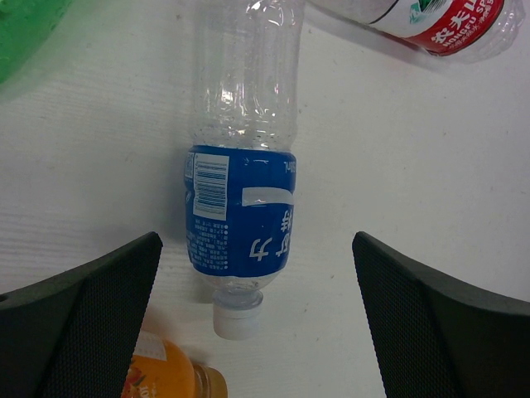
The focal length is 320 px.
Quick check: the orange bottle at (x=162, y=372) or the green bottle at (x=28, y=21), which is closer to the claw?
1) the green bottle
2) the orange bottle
2) the orange bottle
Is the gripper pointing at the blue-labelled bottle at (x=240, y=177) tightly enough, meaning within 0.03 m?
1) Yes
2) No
1) Yes
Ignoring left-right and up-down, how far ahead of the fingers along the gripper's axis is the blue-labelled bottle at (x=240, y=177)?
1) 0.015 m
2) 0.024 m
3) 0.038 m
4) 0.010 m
3) 0.038 m
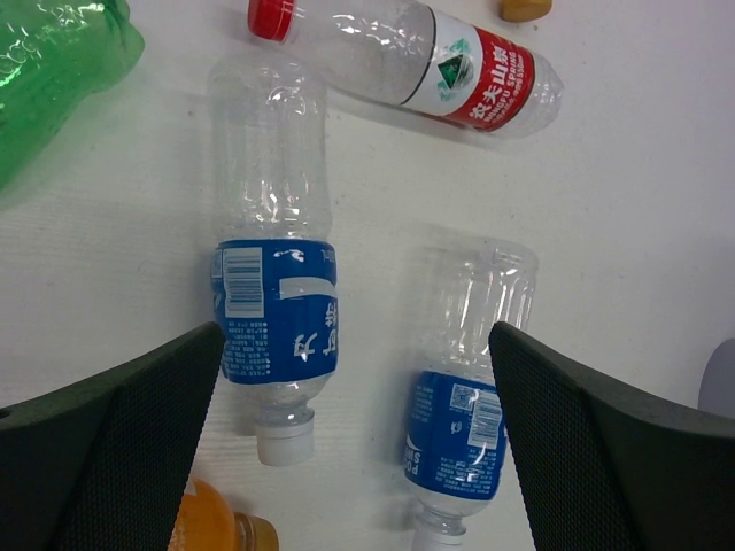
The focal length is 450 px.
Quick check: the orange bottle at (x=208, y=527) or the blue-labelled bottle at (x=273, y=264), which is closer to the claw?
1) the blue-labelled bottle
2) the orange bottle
1) the blue-labelled bottle
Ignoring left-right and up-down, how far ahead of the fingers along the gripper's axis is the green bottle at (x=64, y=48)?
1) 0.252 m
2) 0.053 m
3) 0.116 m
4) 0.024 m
3) 0.116 m
